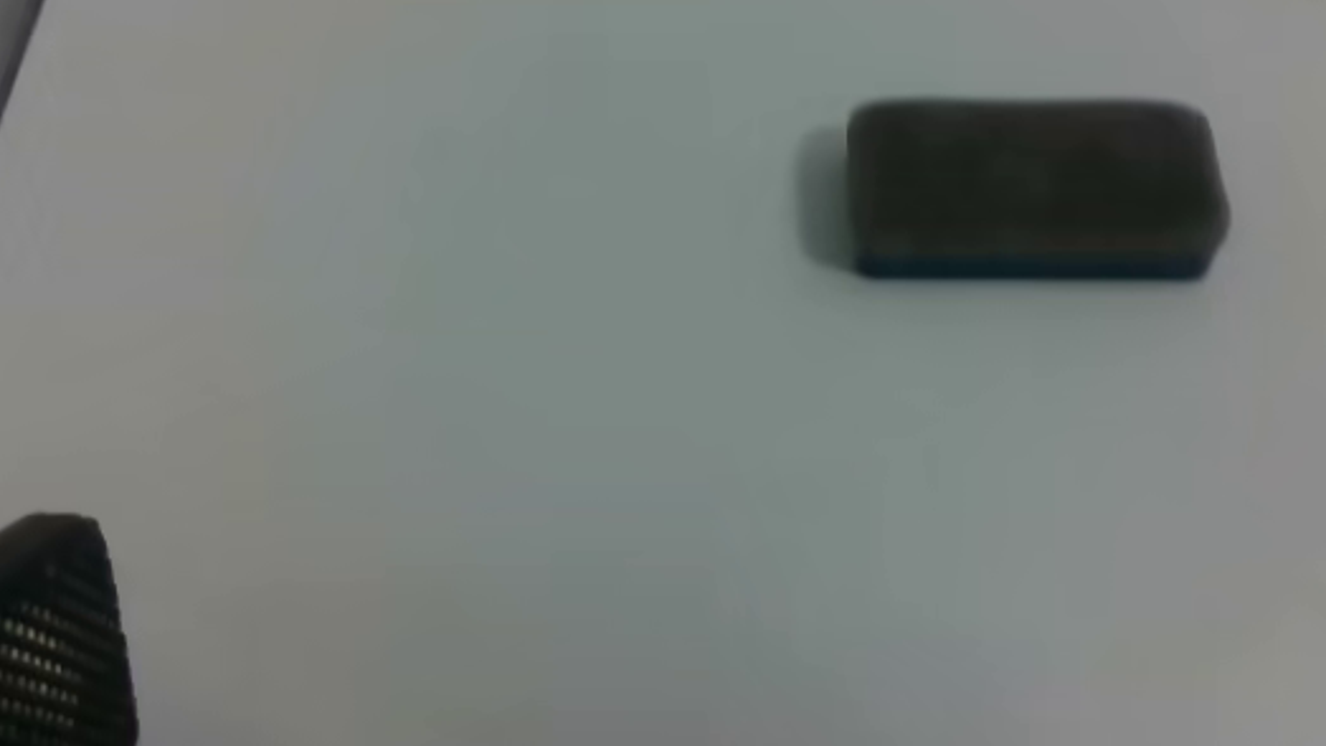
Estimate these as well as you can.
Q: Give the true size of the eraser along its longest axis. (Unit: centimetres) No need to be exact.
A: Around 11 cm.
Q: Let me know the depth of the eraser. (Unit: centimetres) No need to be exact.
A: Around 46 cm.
